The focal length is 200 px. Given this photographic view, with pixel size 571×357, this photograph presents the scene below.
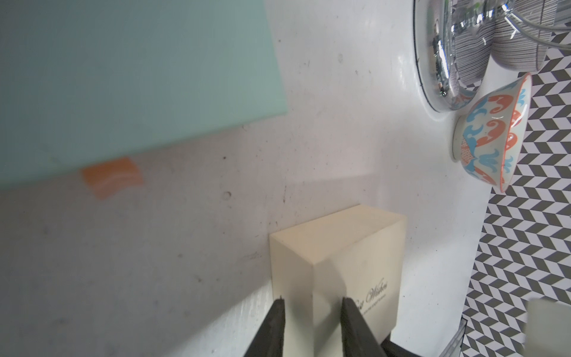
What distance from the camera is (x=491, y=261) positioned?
50.4cm

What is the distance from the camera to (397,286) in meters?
0.127

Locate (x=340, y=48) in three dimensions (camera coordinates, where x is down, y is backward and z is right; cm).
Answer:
(-7.4, -11.6, 2.8)

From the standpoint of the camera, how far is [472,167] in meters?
0.237

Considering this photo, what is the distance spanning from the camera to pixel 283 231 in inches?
4.14

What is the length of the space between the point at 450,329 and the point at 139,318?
651mm

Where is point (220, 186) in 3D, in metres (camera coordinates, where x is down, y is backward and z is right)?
(0.002, -0.084, -0.030)

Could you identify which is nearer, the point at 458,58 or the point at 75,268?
the point at 75,268

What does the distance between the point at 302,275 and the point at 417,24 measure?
0.194 m

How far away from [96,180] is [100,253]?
0.072ft

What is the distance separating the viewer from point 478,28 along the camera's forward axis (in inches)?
7.10

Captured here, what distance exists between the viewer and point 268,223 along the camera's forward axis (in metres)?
0.102

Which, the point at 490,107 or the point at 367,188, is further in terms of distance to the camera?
the point at 490,107

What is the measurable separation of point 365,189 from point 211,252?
0.115m

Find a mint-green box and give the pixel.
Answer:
(123, 77)

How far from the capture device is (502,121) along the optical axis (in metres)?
0.204

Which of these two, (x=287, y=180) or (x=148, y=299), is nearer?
(x=148, y=299)

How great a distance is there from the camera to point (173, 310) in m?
0.080
